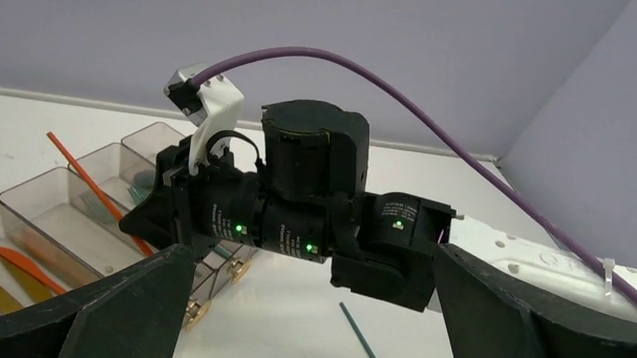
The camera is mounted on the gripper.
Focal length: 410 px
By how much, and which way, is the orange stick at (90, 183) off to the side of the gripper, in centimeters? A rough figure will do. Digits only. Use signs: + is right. -26
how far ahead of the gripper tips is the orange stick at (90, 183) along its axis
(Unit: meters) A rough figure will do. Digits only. 0.23
